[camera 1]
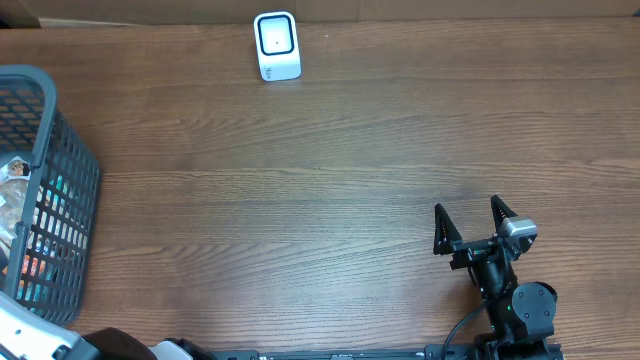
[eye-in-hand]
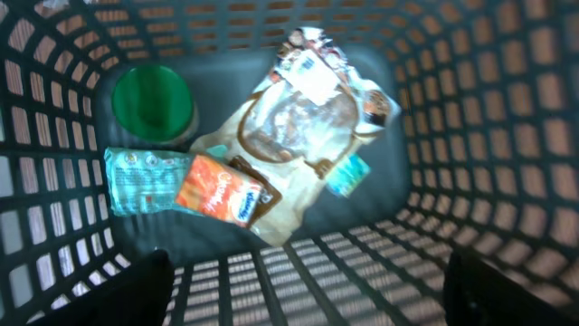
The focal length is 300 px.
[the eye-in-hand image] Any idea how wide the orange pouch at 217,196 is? ~1.9 in.
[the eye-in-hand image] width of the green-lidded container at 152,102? ~2.7 in.
